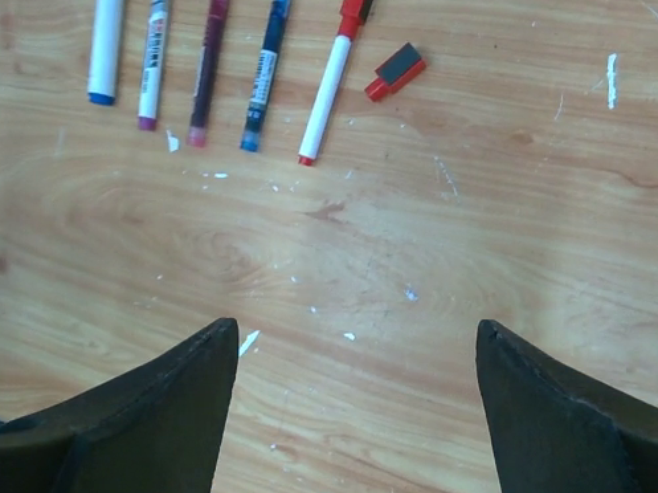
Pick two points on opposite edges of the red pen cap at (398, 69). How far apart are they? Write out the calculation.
Actual size ≈ 3.3 cm
Endpoints: (369, 95), (418, 53)
Size in pixels = √((418 - 369)² + (95 - 53)²) = 65 px
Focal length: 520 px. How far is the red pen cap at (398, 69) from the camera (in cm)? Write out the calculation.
Distance = focal length × actual size / size in pixels = 520 × 3.3 / 65 = 26.4 cm
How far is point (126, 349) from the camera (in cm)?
34.3
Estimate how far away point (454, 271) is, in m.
0.27
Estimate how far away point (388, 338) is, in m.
0.29
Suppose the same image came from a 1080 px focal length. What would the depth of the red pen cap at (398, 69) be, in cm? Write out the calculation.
Distance = focal length × actual size / size in pixels = 1080 × 3.3 / 65 = 54.8 cm
